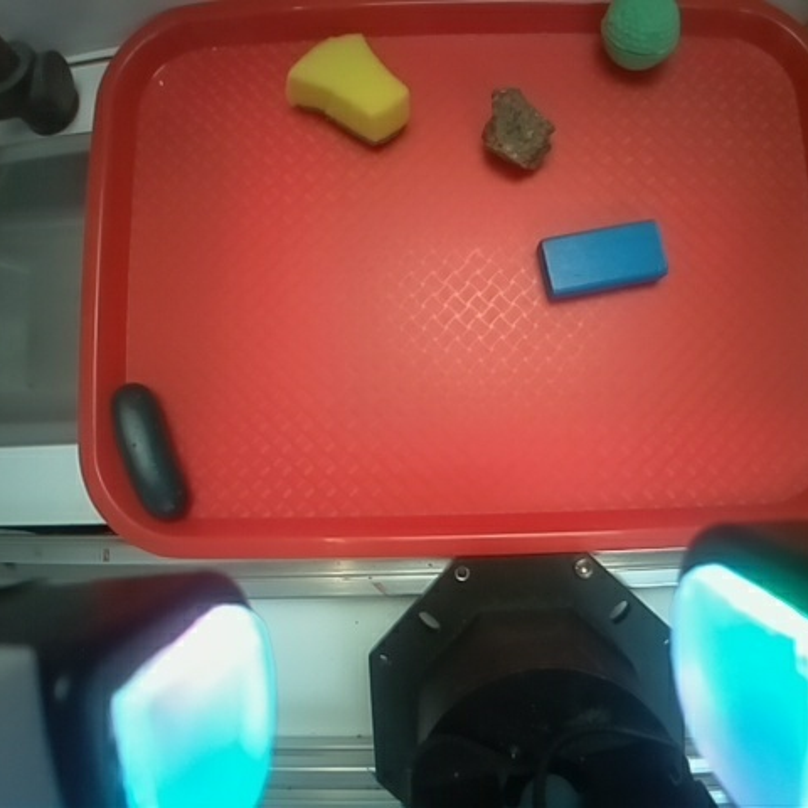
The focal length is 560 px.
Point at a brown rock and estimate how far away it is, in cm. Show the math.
Pixel: (519, 128)
Edge pixels: (510, 167), (527, 100)
Size in pixels = √((527 − 510)² + (167 − 100)²) = 69 px
Real size ≈ 3.5 cm
Depth = focal length × real size / size in pixels = 560 × 3.5 / 69 = 28.4 cm
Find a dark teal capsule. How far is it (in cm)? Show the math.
Pixel: (148, 450)
Edge pixels: (125, 384), (170, 518)
Size in pixels = √((170 − 125)² + (518 − 384)²) = 141 px
Real size ≈ 7.1 cm
Depth = focal length × real size / size in pixels = 560 × 7.1 / 141 = 28.2 cm
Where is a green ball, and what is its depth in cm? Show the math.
Pixel: (642, 31)
Edge pixels: (601, 36), (680, 36)
Size in pixels = 680 − 601 = 79 px
Real size ≈ 4.2 cm
Depth = focal length × real size / size in pixels = 560 × 4.2 / 79 = 29.8 cm
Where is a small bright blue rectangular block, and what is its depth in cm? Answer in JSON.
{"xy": [603, 258], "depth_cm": 28.2}
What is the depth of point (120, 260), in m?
0.287
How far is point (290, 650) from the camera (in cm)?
28.1
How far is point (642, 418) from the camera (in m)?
0.291
